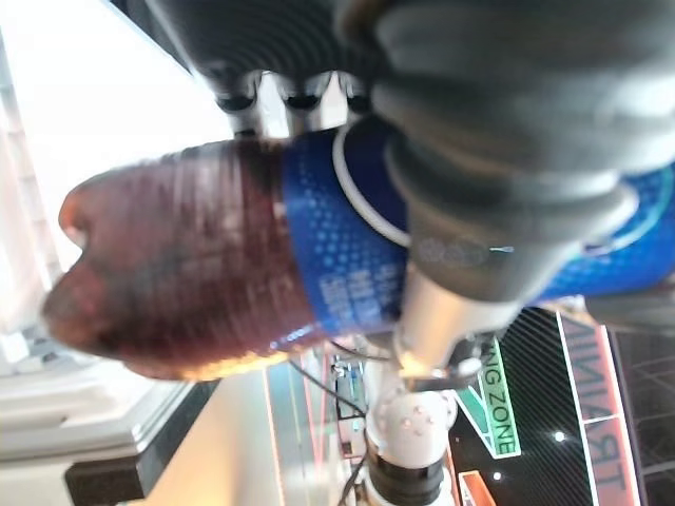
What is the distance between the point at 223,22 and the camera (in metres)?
0.06

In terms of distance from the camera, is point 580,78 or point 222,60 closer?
point 580,78

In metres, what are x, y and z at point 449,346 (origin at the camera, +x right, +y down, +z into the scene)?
(0.027, 0.019, 0.085)

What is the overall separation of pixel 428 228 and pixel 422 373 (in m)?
0.05

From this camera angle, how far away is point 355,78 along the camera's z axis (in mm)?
77

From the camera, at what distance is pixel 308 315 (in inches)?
3.28

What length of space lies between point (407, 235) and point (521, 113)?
0.04 meters

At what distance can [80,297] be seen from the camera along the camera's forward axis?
8.2 centimetres

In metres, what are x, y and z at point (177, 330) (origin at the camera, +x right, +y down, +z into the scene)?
(-0.041, 0.014, 0.081)

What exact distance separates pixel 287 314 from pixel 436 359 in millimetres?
42

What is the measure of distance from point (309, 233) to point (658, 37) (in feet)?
0.21

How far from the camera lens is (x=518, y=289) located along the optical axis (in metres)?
0.07

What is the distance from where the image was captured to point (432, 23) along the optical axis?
1.78 inches

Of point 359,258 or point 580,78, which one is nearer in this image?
point 580,78

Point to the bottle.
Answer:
(179,264)

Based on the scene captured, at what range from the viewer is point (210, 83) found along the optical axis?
8.5 centimetres

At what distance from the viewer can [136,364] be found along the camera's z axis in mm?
84

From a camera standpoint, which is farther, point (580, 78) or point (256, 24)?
point (256, 24)
